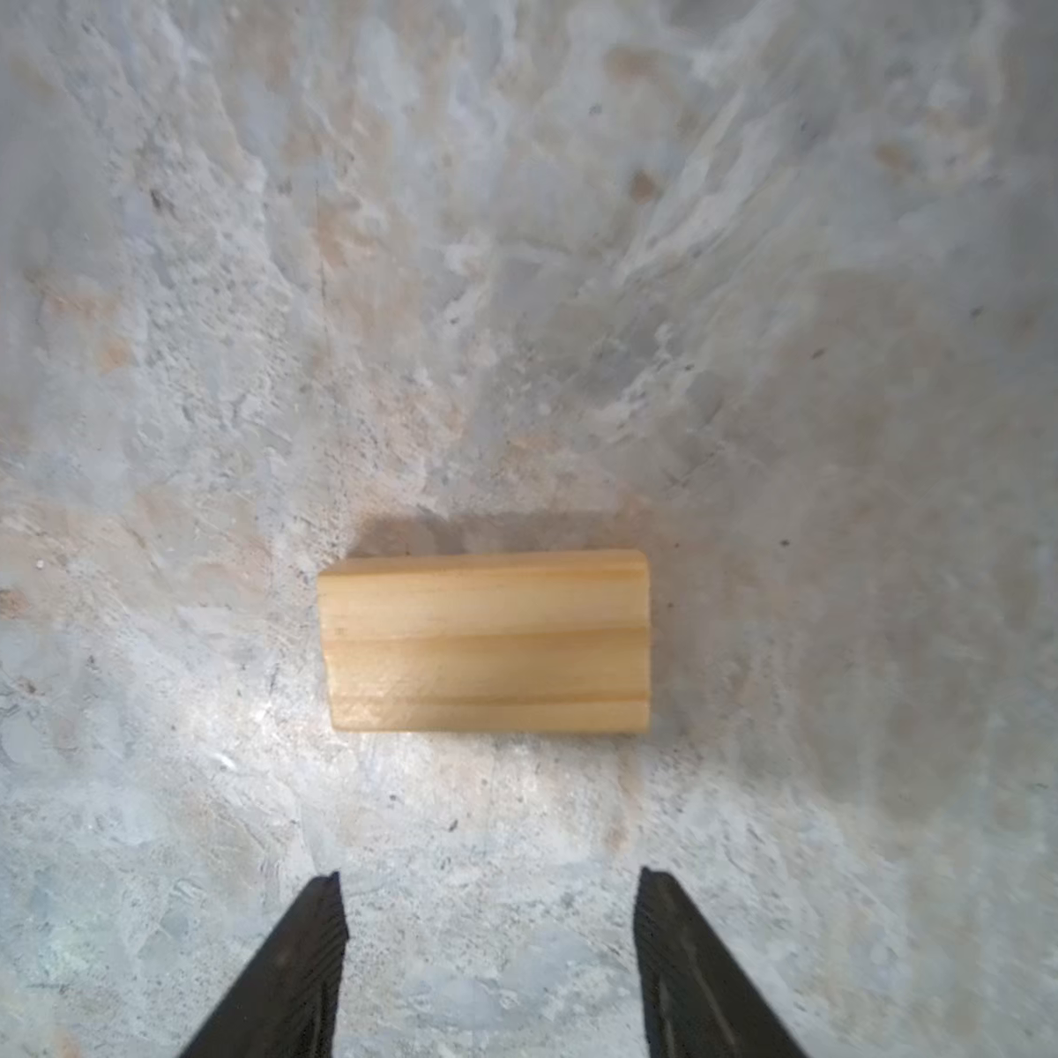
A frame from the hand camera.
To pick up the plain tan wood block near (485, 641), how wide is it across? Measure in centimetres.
It's about 3.1cm across.
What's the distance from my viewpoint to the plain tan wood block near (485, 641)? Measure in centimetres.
Somewhere near 10.7cm.
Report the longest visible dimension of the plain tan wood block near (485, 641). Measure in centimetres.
Around 6.0cm long.
